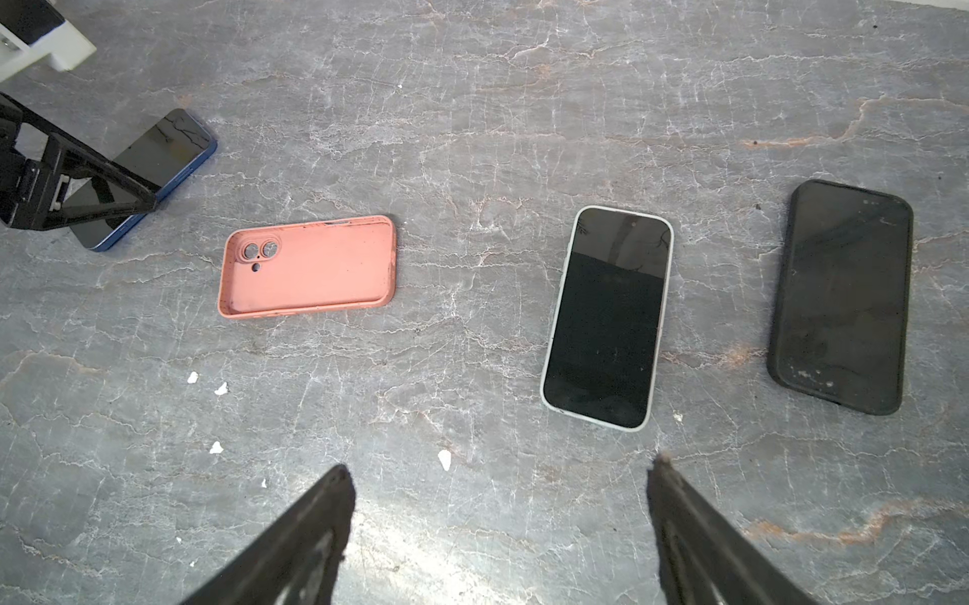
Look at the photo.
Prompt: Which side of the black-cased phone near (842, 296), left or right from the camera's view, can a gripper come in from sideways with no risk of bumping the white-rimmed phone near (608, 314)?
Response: Right.

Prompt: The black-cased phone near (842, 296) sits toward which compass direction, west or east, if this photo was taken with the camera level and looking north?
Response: East.

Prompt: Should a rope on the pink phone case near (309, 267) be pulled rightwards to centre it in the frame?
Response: Yes.

